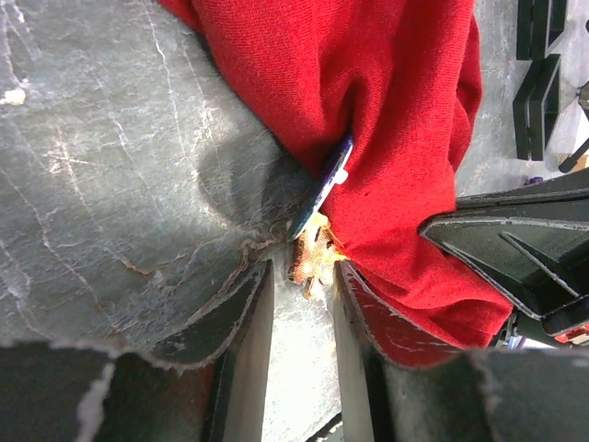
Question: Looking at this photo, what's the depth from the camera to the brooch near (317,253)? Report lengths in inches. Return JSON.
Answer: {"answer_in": 6.4}

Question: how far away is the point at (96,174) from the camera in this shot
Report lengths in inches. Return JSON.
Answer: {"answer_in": 4.0}

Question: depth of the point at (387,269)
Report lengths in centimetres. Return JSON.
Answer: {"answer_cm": 17.3}

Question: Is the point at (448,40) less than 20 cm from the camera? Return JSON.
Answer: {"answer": true}

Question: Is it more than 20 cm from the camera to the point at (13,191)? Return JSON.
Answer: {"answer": false}

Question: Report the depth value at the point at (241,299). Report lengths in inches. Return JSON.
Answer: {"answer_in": 4.1}

